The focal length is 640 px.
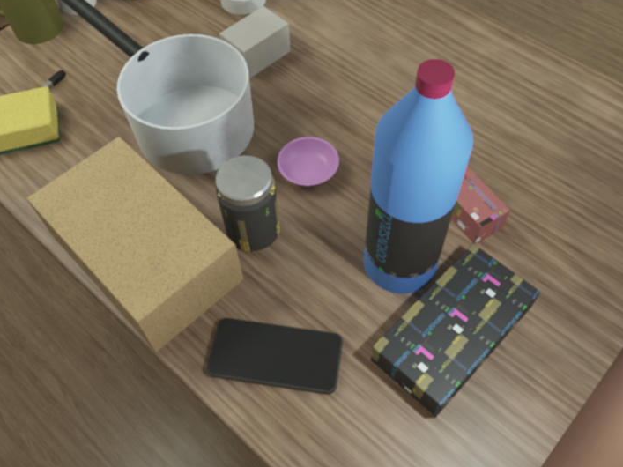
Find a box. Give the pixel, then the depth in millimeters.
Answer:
(259, 39), 916 millimeters

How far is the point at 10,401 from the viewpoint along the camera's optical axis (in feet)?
5.129

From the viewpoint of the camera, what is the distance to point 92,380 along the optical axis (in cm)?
158.8

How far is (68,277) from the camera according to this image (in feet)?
5.722

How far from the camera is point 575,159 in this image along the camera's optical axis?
855 millimetres

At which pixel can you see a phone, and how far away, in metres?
(276,355), 0.710 metres

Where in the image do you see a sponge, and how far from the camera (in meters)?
(11, 122), 0.860 meters

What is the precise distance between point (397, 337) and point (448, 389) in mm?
74

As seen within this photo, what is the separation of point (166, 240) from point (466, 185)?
366 mm

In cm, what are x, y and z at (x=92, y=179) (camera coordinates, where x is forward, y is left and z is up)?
(75.2, 26.0, 6.4)

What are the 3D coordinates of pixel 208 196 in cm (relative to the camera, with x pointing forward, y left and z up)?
(83.7, 13.6, 4.9)

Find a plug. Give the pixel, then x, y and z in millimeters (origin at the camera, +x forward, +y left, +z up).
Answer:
(55, 79), at (944, 383, 229)

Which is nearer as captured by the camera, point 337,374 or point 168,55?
point 337,374

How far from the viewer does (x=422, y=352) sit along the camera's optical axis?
674 millimetres

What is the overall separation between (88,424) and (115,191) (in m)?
0.985

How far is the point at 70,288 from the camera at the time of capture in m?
1.725

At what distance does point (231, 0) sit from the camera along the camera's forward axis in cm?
100.1

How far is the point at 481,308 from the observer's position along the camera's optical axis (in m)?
0.699

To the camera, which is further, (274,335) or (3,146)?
(3,146)

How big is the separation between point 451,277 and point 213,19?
0.588 m
